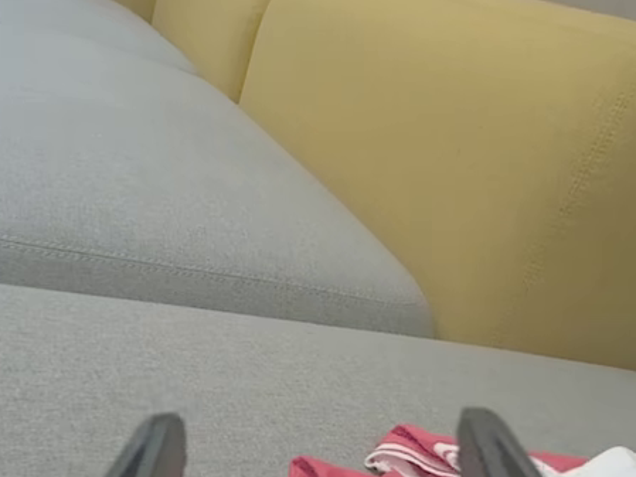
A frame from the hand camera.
Pixel (414, 361) — depth? Tell me briefly.
=> The range from the camera to pixel (414, 361) is 492 mm.
Distance of pixel (619, 188) from the lens? Tell me briefly.
=> Seen from the camera, pixel (619, 188) lies at a depth of 724 mm.
Say which is nearer to the lens: pixel (320, 47) or pixel (46, 272). Tell me briefly.
=> Looking at pixel (320, 47) and pixel (46, 272), the camera sits closer to pixel (46, 272).
How far does pixel (370, 228) lie from the point of view of this shot? Tell me briefly.
=> The camera sees pixel (370, 228) at a depth of 992 mm.
Quick one: pixel (279, 252) nearer the lens than pixel (378, 170)? Return a boolean.
=> true
I want to know how far pixel (619, 188) is from pixel (279, 252). Tell me briefly.
=> Measured point to point, pixel (619, 188) and pixel (279, 252) are 357 mm apart.
